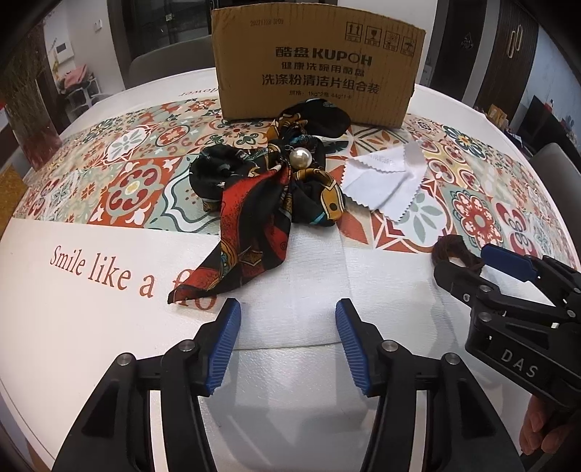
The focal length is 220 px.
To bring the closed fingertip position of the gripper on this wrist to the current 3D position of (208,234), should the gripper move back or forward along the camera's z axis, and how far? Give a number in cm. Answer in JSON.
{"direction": "forward", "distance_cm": 2.5}

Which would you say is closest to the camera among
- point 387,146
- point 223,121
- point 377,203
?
point 377,203

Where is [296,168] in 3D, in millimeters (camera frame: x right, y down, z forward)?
(6, -57, 154)

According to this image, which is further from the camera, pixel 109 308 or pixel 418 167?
pixel 418 167

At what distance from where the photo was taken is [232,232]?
0.103 m

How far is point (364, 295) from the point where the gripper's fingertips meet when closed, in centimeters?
4.9

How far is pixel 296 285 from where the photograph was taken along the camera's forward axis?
0.134 m

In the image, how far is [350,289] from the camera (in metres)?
0.134

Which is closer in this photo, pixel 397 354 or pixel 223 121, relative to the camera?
pixel 397 354

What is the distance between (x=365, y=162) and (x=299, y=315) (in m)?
0.153

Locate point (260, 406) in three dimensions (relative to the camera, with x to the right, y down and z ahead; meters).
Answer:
(-0.015, 0.087, 0.099)

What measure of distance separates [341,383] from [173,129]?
332 mm

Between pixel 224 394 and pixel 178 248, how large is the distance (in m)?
0.105

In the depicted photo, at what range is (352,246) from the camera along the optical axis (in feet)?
0.496

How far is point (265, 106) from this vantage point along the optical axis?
0.225 m

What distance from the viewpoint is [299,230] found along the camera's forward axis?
0.496ft

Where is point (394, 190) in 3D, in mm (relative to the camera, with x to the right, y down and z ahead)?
(94, -50, 178)

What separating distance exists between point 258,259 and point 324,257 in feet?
0.148

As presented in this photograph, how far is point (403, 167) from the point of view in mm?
190

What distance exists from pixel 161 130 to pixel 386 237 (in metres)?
0.318

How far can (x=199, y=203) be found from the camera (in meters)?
0.172

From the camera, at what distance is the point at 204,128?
24.1 cm

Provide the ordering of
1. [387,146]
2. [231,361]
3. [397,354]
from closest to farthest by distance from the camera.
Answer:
1. [397,354]
2. [231,361]
3. [387,146]

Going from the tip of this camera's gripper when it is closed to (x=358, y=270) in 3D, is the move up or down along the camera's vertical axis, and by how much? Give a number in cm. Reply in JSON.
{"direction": "up", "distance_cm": 1.9}

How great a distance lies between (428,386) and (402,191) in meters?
0.165

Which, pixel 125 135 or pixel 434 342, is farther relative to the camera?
pixel 125 135

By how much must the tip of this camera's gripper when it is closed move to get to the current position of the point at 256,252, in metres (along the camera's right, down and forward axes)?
(-0.017, -0.032, -0.010)
